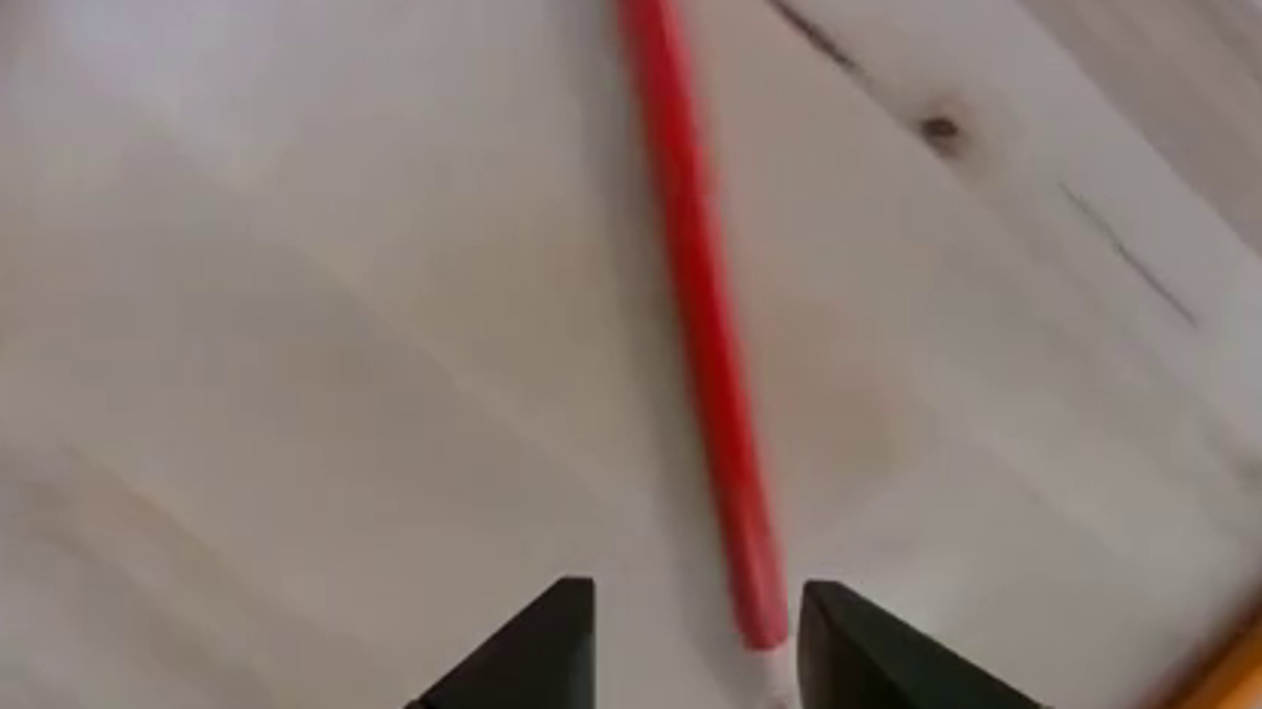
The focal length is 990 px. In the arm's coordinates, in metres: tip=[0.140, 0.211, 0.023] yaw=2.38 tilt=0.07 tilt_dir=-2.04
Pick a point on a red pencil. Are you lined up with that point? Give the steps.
Red pencil: pixel (685, 241)
Where the gripper would land: (698, 512)
Gap right in the image ~ -0.003 m
Gap up in the image ~ 0.039 m
Image right, in the arm's axes = (cos(yaw), sin(yaw)) = (cos(2.38), sin(2.38)) = (-0.724, 0.690)
Image up, in the arm's axes = (-sin(yaw), cos(yaw)) = (-0.690, -0.724)
Move = gap right * image right + gap up * image up = -0.003 * (-0.724, 0.690) + 0.039 * (-0.690, -0.724) = (-0.025, -0.030) m
New position = tip + move = (0.140, 0.211) + (-0.025, -0.030) = (0.115, 0.181) m
Distance to move = sqrt((-0.025)**2 + (-0.030)**2) = 0.039 m
Lined up (within 0.02 m)? 0.039 >= 0.02, so no
